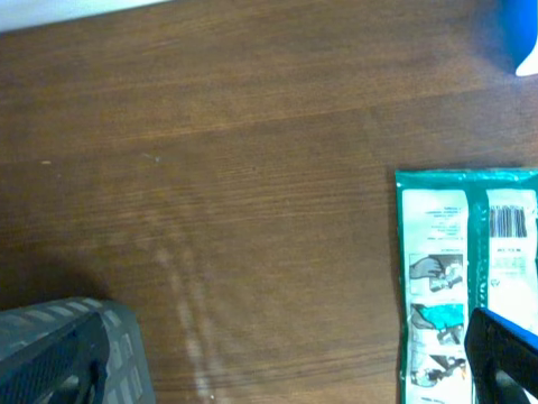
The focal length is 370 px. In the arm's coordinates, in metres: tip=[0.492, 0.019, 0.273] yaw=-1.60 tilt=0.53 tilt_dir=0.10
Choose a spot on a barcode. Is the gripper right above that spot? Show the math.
Barcode: pixel (506, 214)
Going straight down, the gripper lands at: (309, 253)
Gap right in the picture ≈ 0.188 m
Gap up in the picture ≈ 0.041 m
Picture right, in the arm's axes = (cos(yaw), sin(yaw)) = (cos(-1.60), sin(-1.60)) = (-0.029, -1.000)
Picture up, in the arm's axes = (-sin(yaw), cos(yaw)) = (1.000, -0.029)
Move = gap right × picture right + gap up × picture up = 0.188 × (-0.029, -1.000) + 0.041 × (1.000, -0.029) = (0.036, -0.189) m
Target = tip + move = (0.492, 0.019) + (0.036, -0.189) = (0.528, -0.170) m
Length of the move = √(0.036² + (-0.189)²) = 0.192 m
Lined up (within 0.02 m)? 0.192 ≥ 0.02, so no
